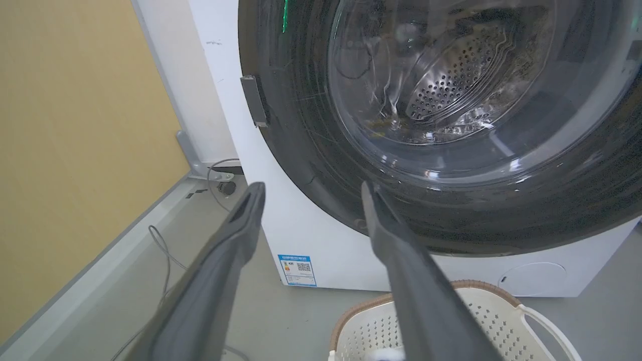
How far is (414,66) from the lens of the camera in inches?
12.59

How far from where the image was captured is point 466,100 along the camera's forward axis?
0.337 metres

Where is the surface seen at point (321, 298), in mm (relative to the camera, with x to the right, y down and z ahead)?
(8, 284, 560)

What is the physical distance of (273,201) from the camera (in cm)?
42.1

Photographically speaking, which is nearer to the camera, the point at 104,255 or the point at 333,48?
the point at 333,48

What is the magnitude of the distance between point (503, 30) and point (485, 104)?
9.3 cm

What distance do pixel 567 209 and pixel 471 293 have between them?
0.621ft

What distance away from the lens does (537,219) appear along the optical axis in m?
0.307

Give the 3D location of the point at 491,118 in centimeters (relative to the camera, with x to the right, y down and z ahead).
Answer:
(24.6, -8.1, 34.1)

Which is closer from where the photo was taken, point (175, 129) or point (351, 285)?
point (351, 285)

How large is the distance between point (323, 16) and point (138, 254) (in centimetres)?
88.3

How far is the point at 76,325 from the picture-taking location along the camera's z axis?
0.586 metres

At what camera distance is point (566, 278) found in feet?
1.377

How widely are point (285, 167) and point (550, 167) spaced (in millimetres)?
343

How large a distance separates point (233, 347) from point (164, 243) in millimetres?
463

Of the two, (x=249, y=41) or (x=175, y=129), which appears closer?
(x=249, y=41)

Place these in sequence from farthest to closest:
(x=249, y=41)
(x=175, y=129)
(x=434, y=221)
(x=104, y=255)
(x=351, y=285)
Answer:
(x=175, y=129) → (x=104, y=255) → (x=351, y=285) → (x=434, y=221) → (x=249, y=41)

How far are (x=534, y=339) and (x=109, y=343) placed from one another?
829mm

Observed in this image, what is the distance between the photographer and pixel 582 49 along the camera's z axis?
0.253m

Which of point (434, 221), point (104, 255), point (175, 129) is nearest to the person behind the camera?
point (434, 221)

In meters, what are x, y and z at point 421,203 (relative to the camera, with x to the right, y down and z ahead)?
(0.145, 0.041, 0.344)

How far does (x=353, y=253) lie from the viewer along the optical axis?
462 mm

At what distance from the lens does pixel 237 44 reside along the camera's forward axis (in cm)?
28.8
